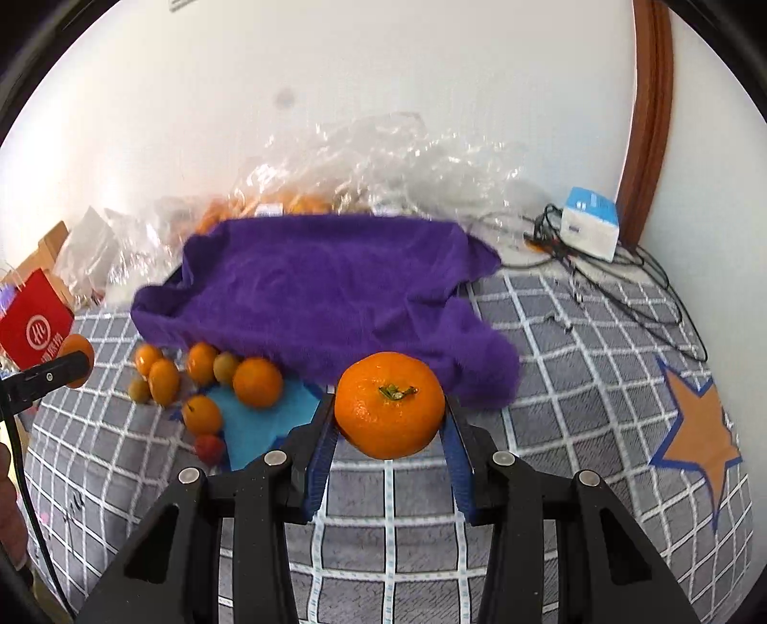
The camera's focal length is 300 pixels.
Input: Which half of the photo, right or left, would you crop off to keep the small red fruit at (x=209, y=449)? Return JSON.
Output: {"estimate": "right"}
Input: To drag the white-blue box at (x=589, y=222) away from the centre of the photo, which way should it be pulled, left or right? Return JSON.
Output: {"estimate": "right"}
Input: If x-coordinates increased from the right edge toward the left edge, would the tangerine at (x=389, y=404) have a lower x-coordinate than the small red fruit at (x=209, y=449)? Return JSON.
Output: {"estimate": "yes"}
